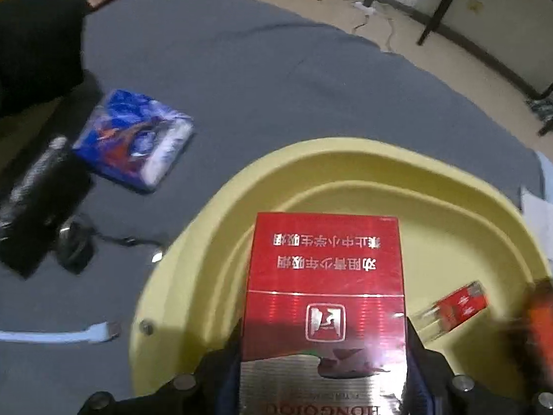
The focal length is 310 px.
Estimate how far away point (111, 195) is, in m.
0.166
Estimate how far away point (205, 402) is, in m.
0.072
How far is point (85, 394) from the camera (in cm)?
12.5
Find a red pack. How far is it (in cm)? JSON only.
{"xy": [323, 371], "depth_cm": 9.2}
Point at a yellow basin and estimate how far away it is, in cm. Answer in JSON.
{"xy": [463, 233], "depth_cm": 20.3}
